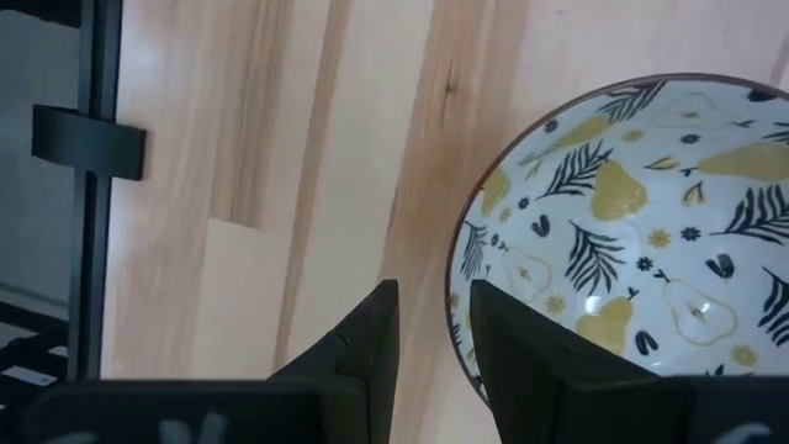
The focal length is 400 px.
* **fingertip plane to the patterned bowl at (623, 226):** 5 centimeters.
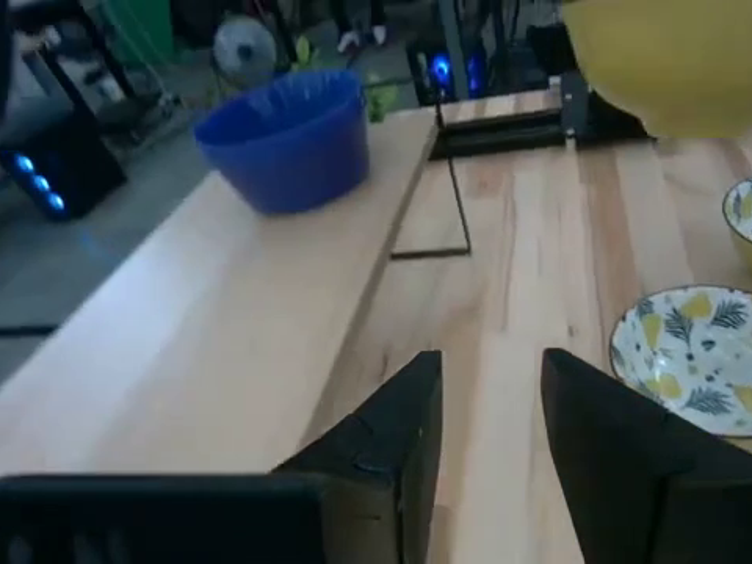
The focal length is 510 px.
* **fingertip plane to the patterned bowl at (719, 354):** 22 centimeters.
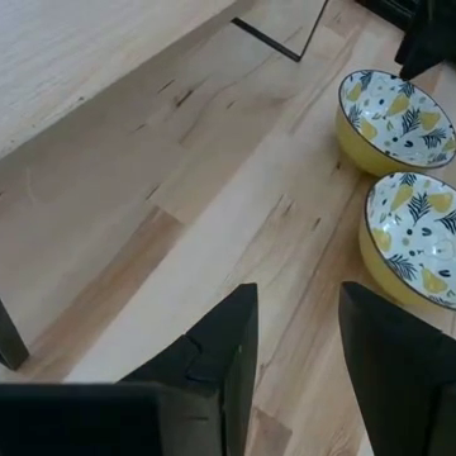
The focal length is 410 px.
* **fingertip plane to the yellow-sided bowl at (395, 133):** 34 centimeters.
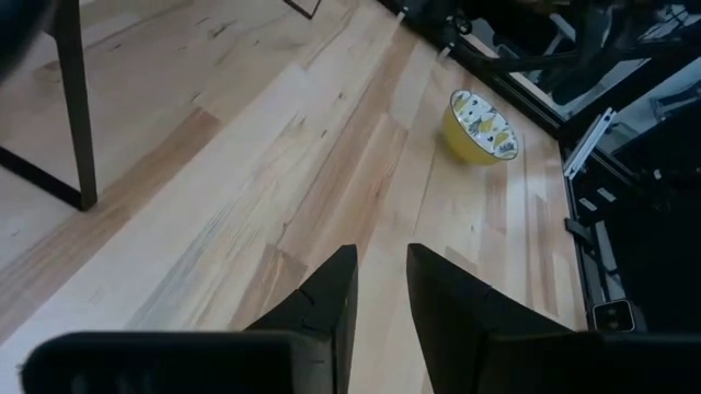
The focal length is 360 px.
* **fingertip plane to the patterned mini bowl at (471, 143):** 35 centimeters.
